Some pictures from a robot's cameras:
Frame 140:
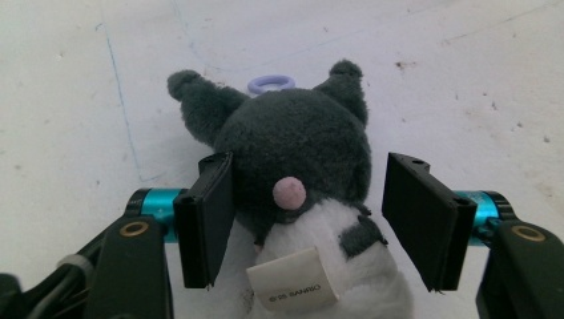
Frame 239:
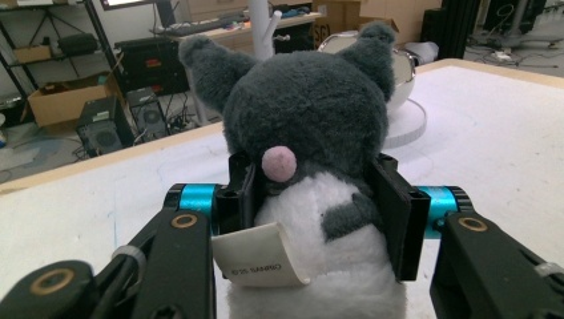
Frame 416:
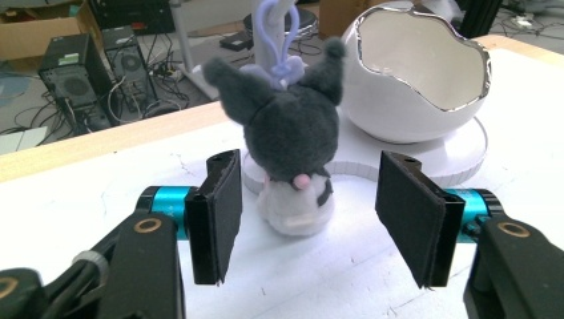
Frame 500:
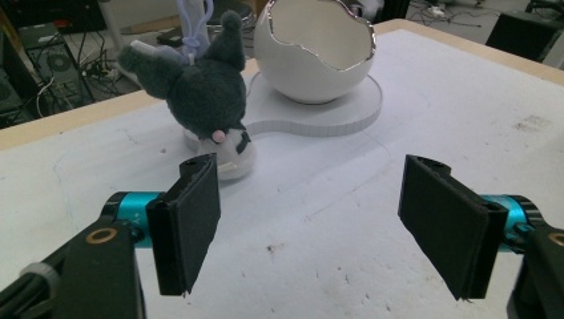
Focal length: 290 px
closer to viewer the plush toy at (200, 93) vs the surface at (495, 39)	The plush toy at (200, 93).
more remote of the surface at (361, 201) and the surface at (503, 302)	The surface at (361, 201).
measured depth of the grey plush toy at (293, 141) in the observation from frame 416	16.5 centimetres.
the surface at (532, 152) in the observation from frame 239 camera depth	32.1 centimetres.
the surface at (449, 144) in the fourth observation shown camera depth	31.1 centimetres.
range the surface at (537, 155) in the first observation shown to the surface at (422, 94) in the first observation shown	6.5 centimetres.
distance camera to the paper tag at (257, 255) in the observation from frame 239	7.2 centimetres.
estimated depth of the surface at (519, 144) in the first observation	15.3 centimetres.
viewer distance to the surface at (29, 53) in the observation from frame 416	183.5 centimetres.
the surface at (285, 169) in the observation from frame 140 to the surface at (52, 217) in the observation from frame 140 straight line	12.8 centimetres.
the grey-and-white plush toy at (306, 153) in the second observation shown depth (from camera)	8.5 centimetres.
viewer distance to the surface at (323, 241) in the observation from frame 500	22.1 centimetres.
